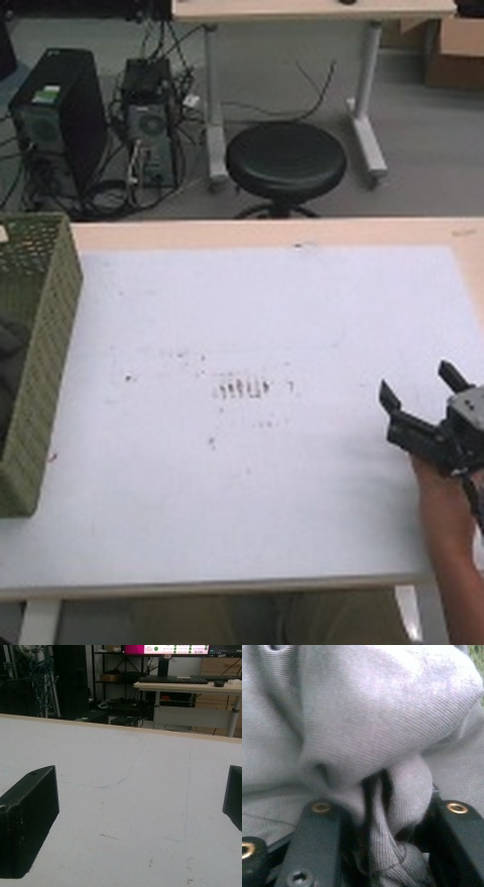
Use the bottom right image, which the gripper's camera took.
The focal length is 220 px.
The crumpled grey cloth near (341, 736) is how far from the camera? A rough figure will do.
The crumpled grey cloth near (341, 736) sits about 0.07 meters away.
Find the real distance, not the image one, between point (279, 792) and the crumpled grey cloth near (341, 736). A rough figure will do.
Looks like 0.05 meters.
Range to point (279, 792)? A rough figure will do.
Its depth is about 0.10 meters.
